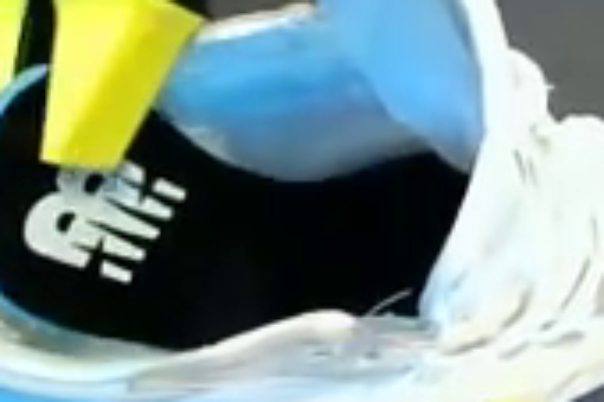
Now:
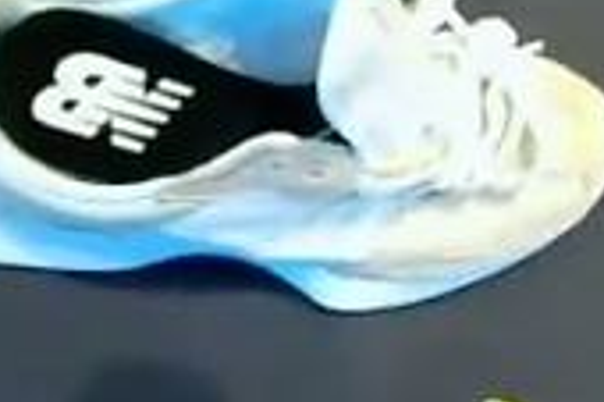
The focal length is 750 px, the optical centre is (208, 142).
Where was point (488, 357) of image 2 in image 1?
out of view
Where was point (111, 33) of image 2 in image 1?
moved
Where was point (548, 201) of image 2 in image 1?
out of view
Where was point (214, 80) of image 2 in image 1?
[205, 179]
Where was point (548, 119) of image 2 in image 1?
out of view
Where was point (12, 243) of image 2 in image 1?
out of view
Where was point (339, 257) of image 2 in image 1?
out of view
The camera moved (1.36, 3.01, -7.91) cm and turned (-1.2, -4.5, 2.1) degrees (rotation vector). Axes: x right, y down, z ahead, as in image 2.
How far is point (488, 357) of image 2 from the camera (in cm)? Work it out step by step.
Same point in image 1: out of view, so can't triangulate
Estimated depth ≈ 30.6 cm
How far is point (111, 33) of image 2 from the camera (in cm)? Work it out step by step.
Same point in image 1: it moved, so can't triangulate
Estimated depth ≈ 26.9 cm
